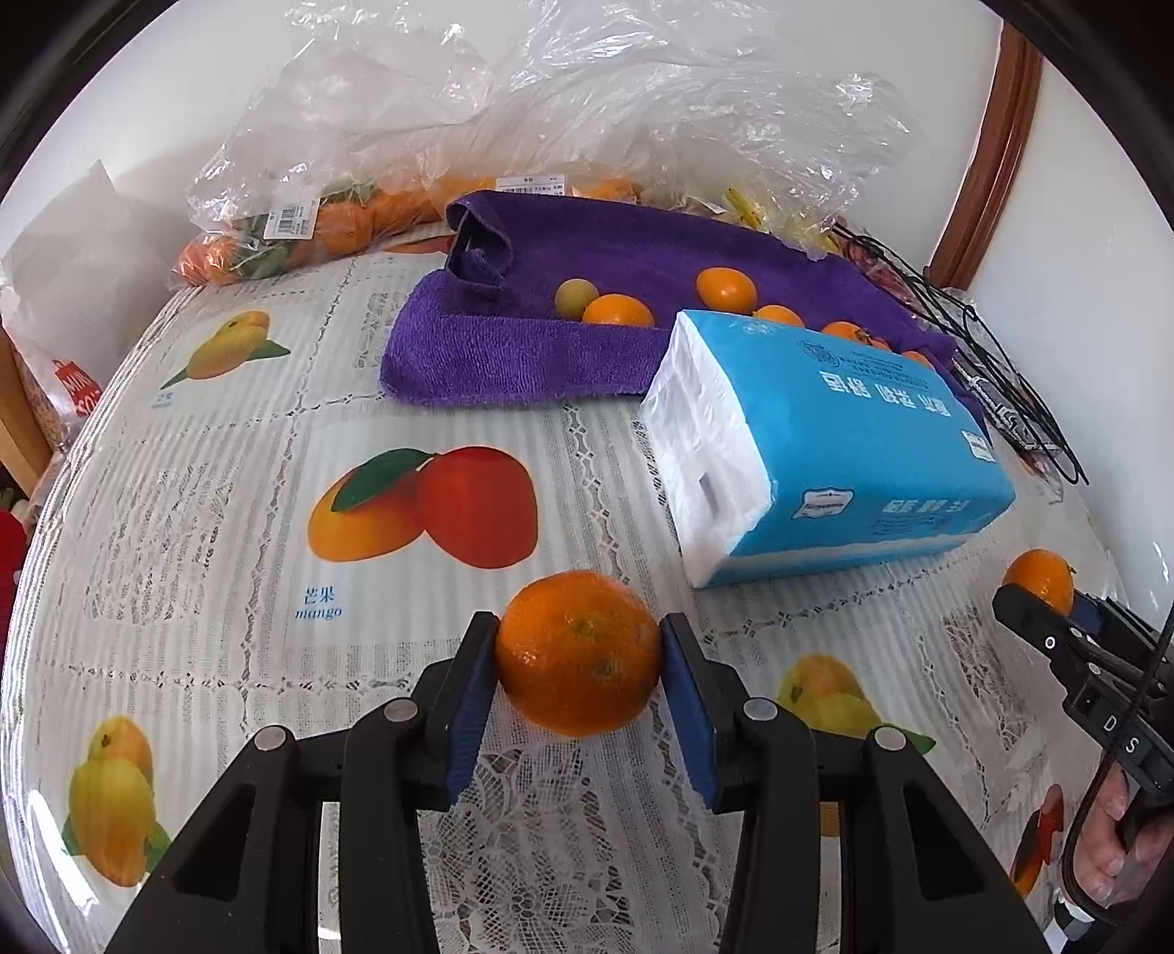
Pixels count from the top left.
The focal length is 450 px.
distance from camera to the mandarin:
4 inches.
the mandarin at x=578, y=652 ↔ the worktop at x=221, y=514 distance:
6 inches.
